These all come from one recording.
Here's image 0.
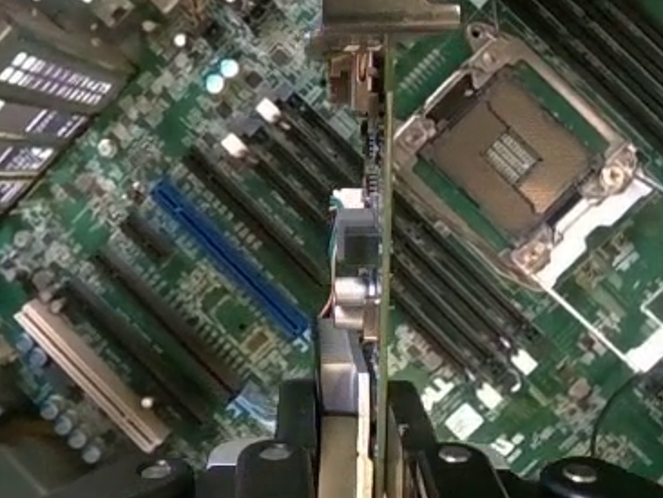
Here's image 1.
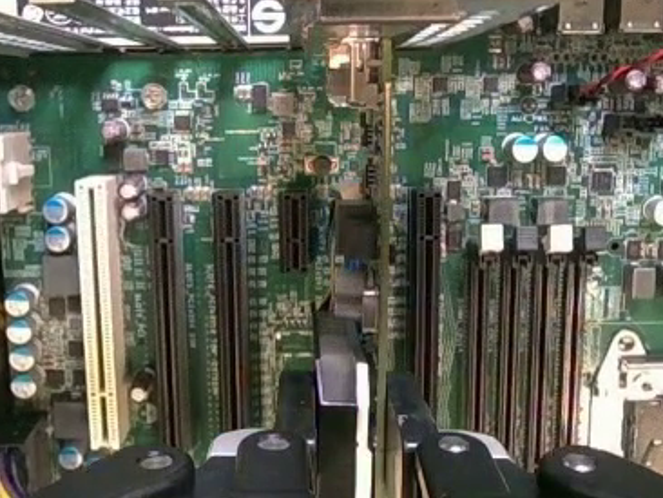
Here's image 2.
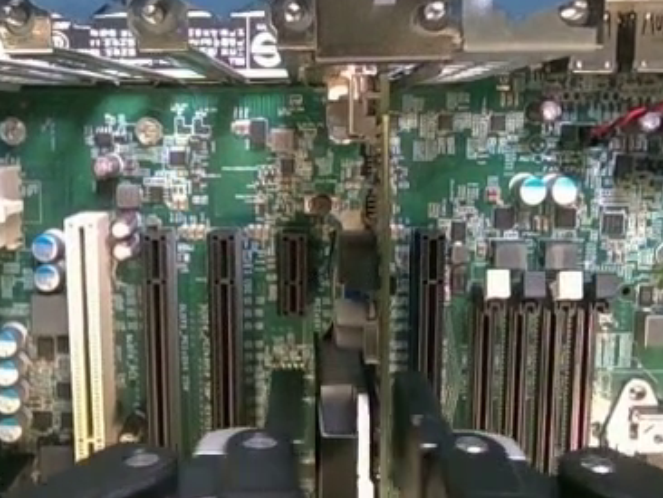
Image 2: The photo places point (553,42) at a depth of 10.4 centimeters.
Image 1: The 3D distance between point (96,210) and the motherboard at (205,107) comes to 4.6 centimeters.
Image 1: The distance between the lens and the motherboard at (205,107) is 22.0 centimeters.
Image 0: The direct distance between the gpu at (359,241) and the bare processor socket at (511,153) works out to 16.9 centimeters.
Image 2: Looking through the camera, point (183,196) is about 21.5 centimeters away.
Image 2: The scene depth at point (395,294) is 22.2 centimeters.
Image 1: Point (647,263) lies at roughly 23.5 centimeters from the camera.
